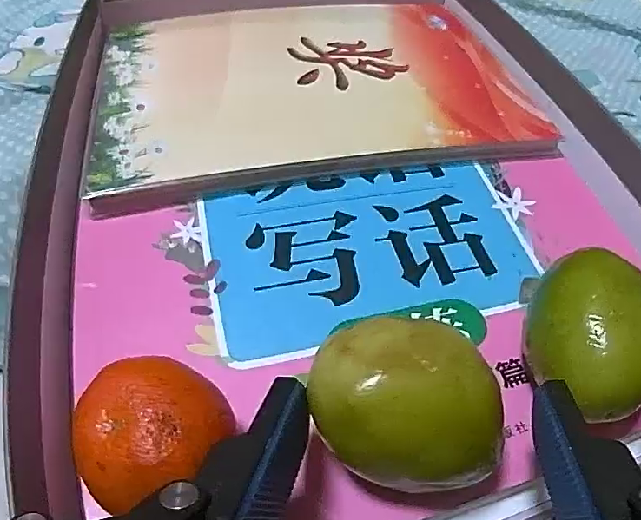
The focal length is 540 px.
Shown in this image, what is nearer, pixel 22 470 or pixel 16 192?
pixel 22 470

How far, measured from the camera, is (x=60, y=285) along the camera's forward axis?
161 mm

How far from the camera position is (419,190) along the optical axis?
0.20 metres

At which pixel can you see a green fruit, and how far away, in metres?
(406,398), 0.100 metres

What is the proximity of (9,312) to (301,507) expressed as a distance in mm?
92

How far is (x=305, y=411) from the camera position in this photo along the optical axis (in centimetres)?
11.4

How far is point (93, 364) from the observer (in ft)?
0.49

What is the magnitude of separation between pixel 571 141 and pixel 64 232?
0.22 meters

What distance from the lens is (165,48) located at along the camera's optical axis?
248 millimetres

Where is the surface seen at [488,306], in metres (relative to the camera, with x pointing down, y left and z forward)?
(0.016, -0.055, 0.170)

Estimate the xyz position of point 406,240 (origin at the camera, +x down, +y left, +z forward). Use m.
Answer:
(-0.007, -0.030, 0.188)

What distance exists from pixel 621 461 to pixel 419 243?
117mm

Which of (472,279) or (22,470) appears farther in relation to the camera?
(472,279)

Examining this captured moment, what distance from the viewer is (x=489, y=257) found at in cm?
18.5

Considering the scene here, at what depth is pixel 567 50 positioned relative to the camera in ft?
1.00

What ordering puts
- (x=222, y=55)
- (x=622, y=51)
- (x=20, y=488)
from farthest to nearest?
(x=622, y=51) → (x=222, y=55) → (x=20, y=488)

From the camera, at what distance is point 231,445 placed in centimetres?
9.5

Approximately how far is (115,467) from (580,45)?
1.182 ft

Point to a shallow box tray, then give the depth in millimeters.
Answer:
(42,225), 159 millimeters
